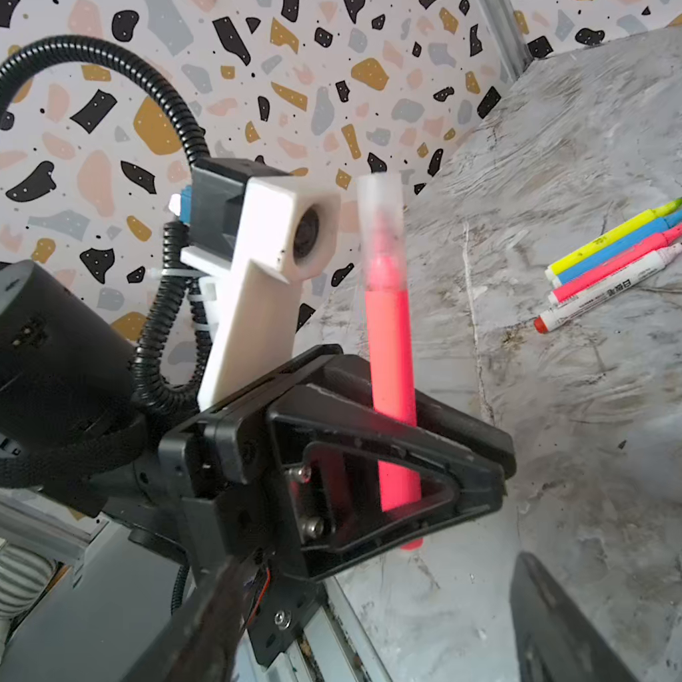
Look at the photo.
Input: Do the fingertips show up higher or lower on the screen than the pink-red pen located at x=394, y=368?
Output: lower
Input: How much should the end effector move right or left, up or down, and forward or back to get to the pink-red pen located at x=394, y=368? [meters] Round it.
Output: right by 0.01 meters, up by 0.00 meters and forward by 0.07 meters
